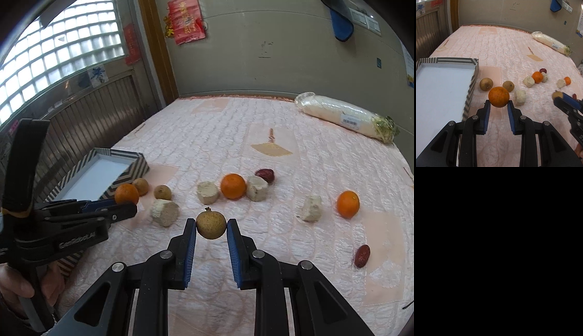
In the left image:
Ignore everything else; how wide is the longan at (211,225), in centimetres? Width-wise, the longan at (211,225) comes in at 2.4 cm.
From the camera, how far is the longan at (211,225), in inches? The estimated depth of the longan at (211,225) from the camera is 4.5 in.
